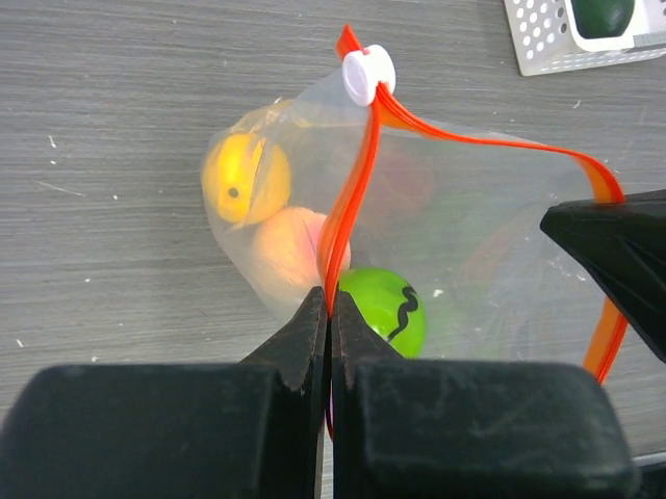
Q: I wonder if the spot at pixel (196, 392) is further away from the camera than the spot at pixel (251, 95).
A: no
Q: Work out which of the spot at pixel (41, 241) and the spot at pixel (419, 36) is closer to the camera.
A: the spot at pixel (41, 241)
Q: which is deeper the spot at pixel (436, 251) or the spot at pixel (27, 248)
A: the spot at pixel (436, 251)
Q: Estimate how far the spot at pixel (27, 248) lies from the spot at pixel (251, 95) in the physical scene.
A: approx. 228 mm
Q: Camera distance of the spot at pixel (18, 23)?
A: approx. 334 mm
Q: Estimate how far the spot at pixel (18, 23) lies from the spot at pixel (196, 392) in the physical scene.
A: approx. 439 mm
